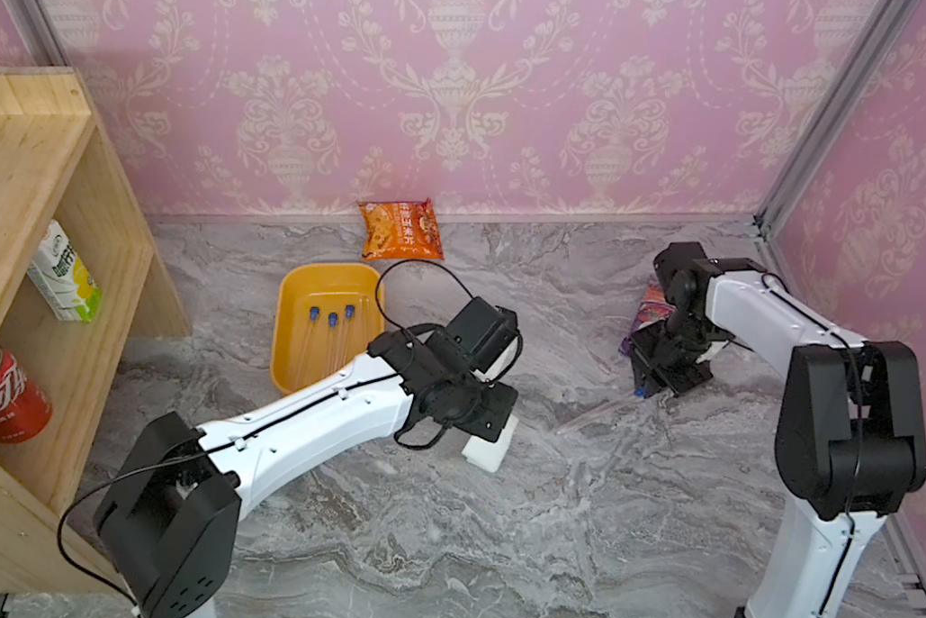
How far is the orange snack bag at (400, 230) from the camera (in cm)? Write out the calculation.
Real size ≈ 13.9 cm
Opposite edges: (362, 232), (439, 229)
Size in pixels = √((439 - 362)² + (232 - 229)²) = 77 px
Focal length ≈ 670 px
Distance from the camera = focal length × real size / size in pixels = 670 × 13.9 / 77 = 120.9 cm
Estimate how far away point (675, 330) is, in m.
0.826
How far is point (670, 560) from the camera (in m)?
0.849
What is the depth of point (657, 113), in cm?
108.8
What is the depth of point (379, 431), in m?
0.576
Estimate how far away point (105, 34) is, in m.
0.983
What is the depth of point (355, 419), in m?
0.541
